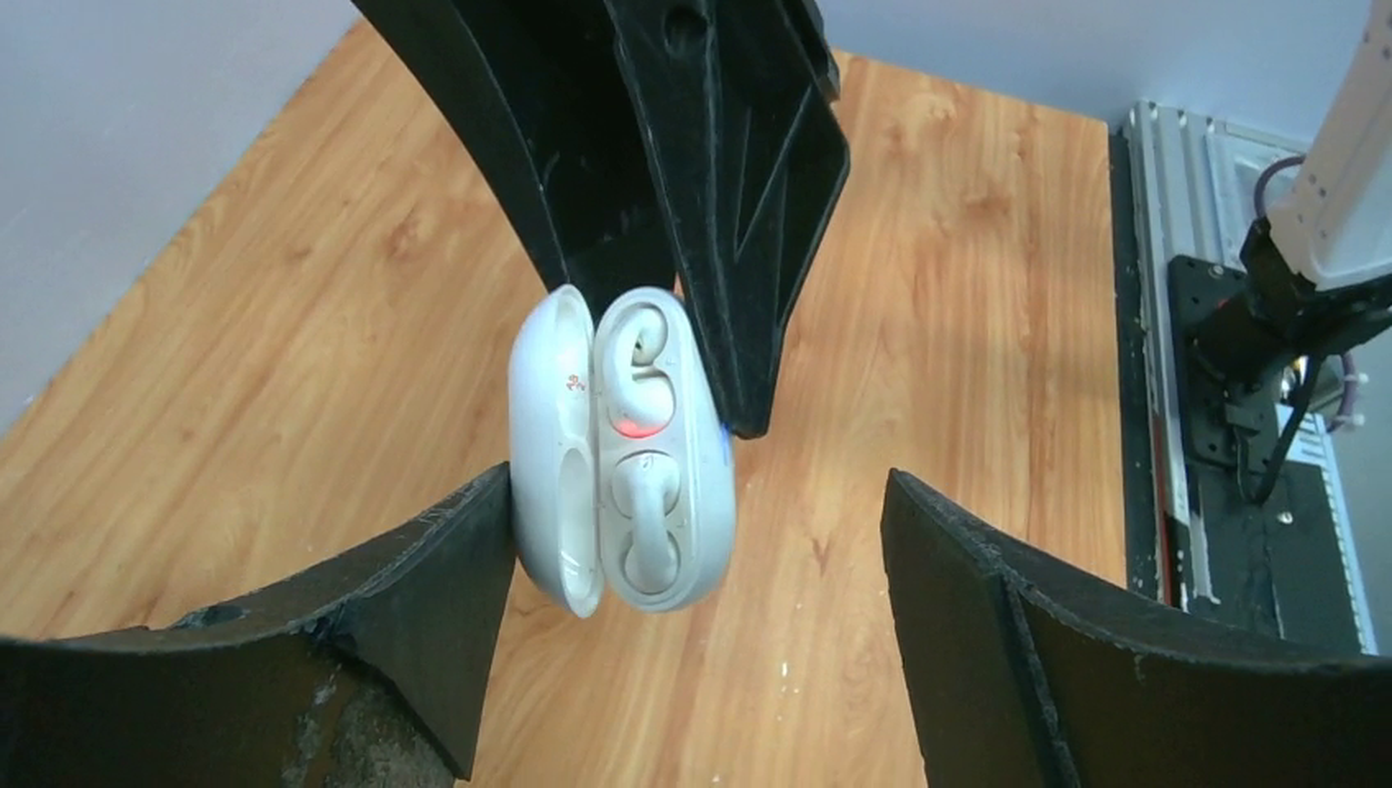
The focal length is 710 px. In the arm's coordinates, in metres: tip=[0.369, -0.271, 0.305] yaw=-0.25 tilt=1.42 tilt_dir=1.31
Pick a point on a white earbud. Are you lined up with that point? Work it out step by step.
White earbud: pixel (645, 475)
Going straight down, the gripper lands at: (702, 483)
Gap right in the picture ≈ -0.012 m
Gap up in the picture ≈ -0.003 m
Picture right, in the arm's axes = (cos(yaw), sin(yaw)) = (cos(-0.25), sin(-0.25)) = (0.969, -0.247)
Picture up, in the arm's axes = (-sin(yaw), cos(yaw)) = (0.247, 0.969)
Move = gap right × picture right + gap up × picture up = -0.012 × (0.969, -0.247) + (-0.003) × (0.247, 0.969) = (-0.012, 0.000) m
Target = tip + move = (0.369, -0.271) + (-0.012, 0.000) = (0.357, -0.271) m
Distance to move = √((-0.012)² + 0.000²) = 0.012 m
Lined up (within 0.02 m)? 0.012 < 0.02, so yes
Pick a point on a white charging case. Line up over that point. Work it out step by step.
White charging case: pixel (572, 529)
Going straight down, the gripper lands at: (702, 483)
Gap right in the picture ≈ -0.026 m
Gap up in the picture ≈ -0.013 m
Picture right, in the arm's axes = (cos(yaw), sin(yaw)) = (cos(-0.25), sin(-0.25)) = (0.969, -0.247)
Picture up, in the arm's axes = (-sin(yaw), cos(yaw)) = (0.247, 0.969)
Move = gap right × picture right + gap up × picture up = -0.026 × (0.969, -0.247) + (-0.013) × (0.247, 0.969) = (-0.028, -0.006) m
Target = tip + move = (0.369, -0.271) + (-0.028, -0.006) = (0.341, -0.277) m
Distance to move = √((-0.028)² + (-0.006)²) = 0.029 m
Already lined up (within 0.02 m)? 0.029 ≥ 0.02, so no
